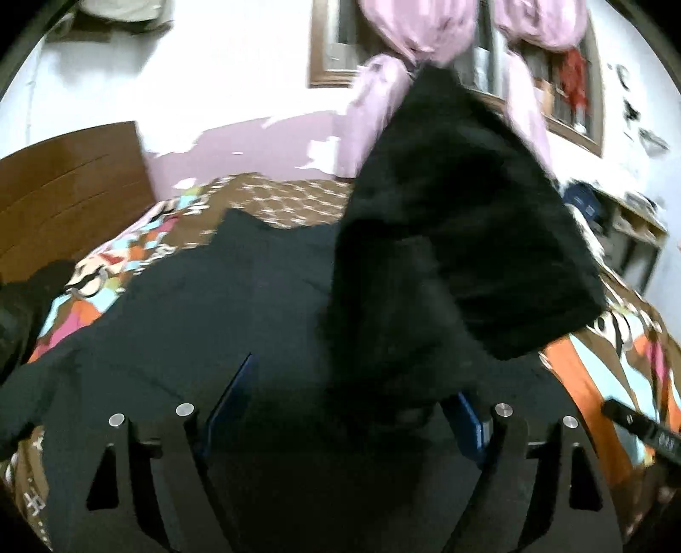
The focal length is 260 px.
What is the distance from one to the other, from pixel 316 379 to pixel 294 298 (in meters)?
0.11

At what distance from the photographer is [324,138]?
0.98 meters

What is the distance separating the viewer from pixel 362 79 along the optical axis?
0.79 meters

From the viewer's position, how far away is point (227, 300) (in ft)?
0.88

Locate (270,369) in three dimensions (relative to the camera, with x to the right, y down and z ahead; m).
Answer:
(-0.061, 0.071, 0.209)

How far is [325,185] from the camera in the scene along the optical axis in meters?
0.91

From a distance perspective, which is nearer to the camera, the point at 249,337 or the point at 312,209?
the point at 249,337

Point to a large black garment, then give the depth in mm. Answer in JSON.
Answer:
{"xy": [191, 323], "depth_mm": 232}

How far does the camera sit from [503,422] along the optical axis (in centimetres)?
6.1

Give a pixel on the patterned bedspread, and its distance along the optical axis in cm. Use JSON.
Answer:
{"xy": [294, 204], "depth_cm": 75.6}

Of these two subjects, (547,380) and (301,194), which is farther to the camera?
(301,194)

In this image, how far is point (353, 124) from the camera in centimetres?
90.3

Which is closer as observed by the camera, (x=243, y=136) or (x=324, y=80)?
(x=324, y=80)

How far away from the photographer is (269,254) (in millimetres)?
345

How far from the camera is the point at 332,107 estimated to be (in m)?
0.90

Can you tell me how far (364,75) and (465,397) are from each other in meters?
1.13

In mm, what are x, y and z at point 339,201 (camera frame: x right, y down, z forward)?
(-8, -275, 806)

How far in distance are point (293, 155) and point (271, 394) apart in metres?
1.07

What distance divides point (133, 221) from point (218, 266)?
1015 millimetres

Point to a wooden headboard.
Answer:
(72, 187)
